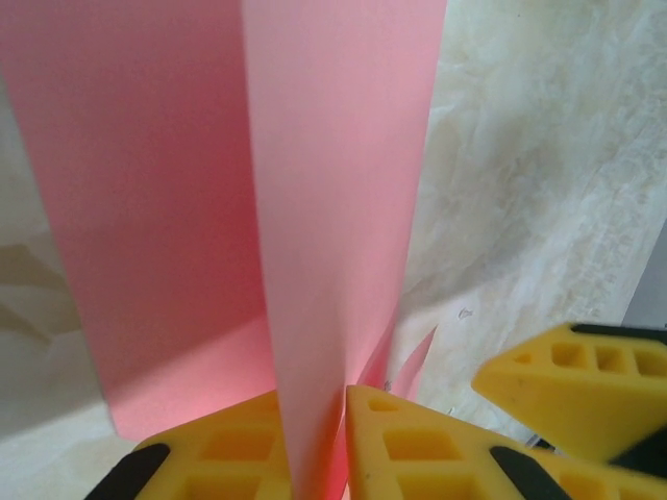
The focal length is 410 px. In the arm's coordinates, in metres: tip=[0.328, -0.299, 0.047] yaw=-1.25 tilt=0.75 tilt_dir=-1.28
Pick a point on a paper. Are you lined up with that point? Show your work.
Paper: at (334, 188)
Spot straight below the gripper: (280, 361)
Error right in the image ≈ 0.025 m
Error up in the image ≈ 0.039 m
Image right, in the arm's axes = (cos(yaw), sin(yaw)) = (cos(-1.25), sin(-1.25)) = (0.315, -0.949)
Image up, in the arm's axes = (-sin(yaw), cos(yaw)) = (0.949, 0.315)
Move = error right × image right + error up × image up = 0.025 × (0.315, -0.949) + 0.039 × (0.949, 0.315) = (0.045, -0.011) m
Target = tip + move = (0.328, -0.299) + (0.045, -0.011) = (0.373, -0.310) m
Distance to move = √(0.045² + (-0.011)²) = 0.046 m
Lined up (within 0.02 m)? 0.046 ≥ 0.02, so no
